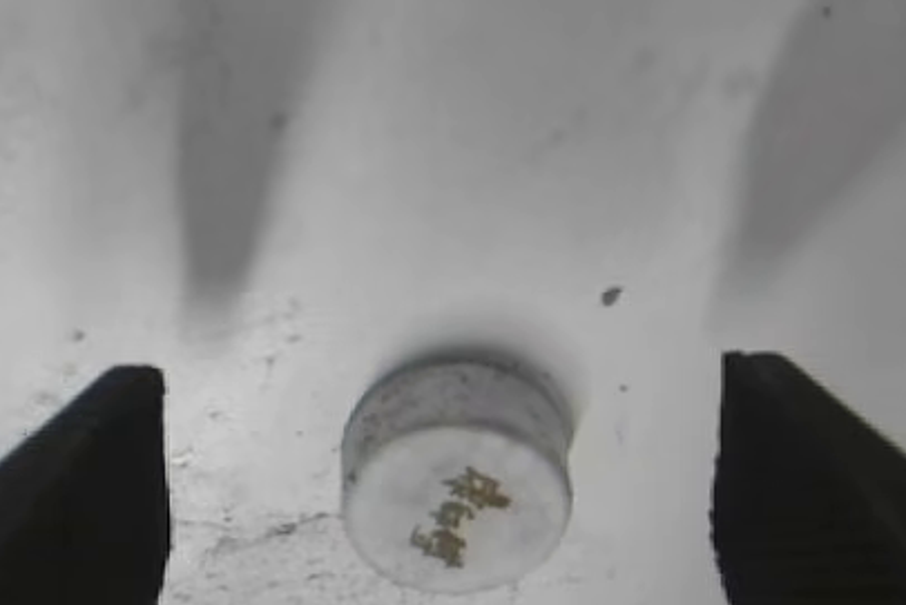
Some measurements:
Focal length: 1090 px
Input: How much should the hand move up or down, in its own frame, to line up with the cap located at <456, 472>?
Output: 0.4 inches down
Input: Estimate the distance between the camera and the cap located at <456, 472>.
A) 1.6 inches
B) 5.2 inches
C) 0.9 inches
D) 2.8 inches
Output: B
